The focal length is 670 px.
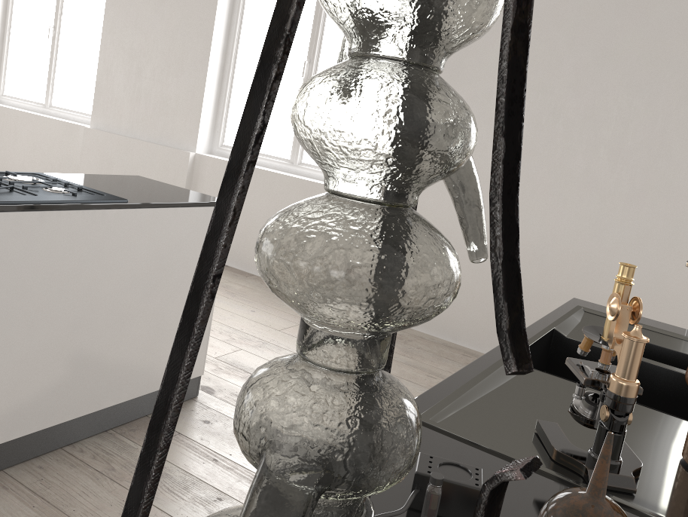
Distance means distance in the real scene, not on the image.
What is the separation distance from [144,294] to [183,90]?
3408 millimetres

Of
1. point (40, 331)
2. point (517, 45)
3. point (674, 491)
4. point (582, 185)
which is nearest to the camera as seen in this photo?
point (517, 45)

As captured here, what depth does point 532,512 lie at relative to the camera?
0.83 meters

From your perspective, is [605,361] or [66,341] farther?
[66,341]

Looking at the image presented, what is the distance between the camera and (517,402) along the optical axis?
1181mm

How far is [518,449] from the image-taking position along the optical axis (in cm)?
99

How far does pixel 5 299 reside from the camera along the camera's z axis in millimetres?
2066

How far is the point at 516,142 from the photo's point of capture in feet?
0.96

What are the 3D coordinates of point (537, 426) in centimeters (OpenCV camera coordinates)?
(30, 26, 106)

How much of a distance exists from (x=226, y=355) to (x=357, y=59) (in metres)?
3.34

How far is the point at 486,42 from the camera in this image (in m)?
4.17

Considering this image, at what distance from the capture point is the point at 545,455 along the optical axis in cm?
99

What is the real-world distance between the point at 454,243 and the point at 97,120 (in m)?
3.65

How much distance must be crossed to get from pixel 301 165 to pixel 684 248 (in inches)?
109

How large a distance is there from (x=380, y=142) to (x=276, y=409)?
137 millimetres

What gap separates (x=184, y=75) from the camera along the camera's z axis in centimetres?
552

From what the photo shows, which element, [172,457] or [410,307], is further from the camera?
[172,457]

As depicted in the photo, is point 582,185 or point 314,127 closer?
point 314,127

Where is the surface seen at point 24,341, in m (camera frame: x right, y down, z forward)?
(-1.02, 0.26, 2.17)

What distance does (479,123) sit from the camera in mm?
4247

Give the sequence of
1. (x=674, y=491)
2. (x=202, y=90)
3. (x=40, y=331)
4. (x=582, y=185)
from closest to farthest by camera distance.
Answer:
(x=674, y=491), (x=40, y=331), (x=582, y=185), (x=202, y=90)

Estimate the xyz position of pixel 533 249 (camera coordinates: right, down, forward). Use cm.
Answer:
(118, -6, 414)

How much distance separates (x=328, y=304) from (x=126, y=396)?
2.52 meters
